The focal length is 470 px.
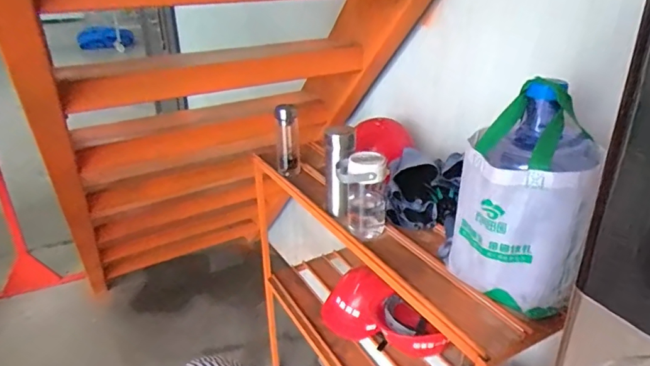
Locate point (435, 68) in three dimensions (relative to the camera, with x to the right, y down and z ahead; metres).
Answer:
(0.312, -0.321, 1.314)

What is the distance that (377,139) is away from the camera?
1.26 m

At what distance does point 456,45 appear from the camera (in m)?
1.25

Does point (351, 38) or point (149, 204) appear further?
point (149, 204)

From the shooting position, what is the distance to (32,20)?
66.8cm

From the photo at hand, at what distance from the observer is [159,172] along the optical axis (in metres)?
1.60

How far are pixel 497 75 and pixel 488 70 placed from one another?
0.098ft

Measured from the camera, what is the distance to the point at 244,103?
5.312 ft

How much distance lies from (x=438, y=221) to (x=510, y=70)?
0.44 meters

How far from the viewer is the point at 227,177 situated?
189.6 cm

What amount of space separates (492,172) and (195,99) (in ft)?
3.37

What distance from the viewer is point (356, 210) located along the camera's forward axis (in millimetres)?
1014

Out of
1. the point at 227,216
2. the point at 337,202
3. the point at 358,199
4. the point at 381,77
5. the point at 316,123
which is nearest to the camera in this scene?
the point at 358,199

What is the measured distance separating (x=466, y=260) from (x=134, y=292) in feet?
6.57

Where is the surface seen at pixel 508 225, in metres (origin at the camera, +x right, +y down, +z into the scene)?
(0.288, 0.067, 0.732)

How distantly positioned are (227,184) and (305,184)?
0.62m

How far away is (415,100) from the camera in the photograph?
1387 mm

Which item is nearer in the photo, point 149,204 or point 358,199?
point 358,199

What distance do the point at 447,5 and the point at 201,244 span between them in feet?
5.61

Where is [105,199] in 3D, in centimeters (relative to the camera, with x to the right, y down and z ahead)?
(-75.6, 5.7, 160.7)

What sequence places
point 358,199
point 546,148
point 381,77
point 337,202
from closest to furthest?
1. point 546,148
2. point 358,199
3. point 337,202
4. point 381,77

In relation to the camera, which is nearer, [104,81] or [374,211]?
[374,211]

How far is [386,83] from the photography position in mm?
1454
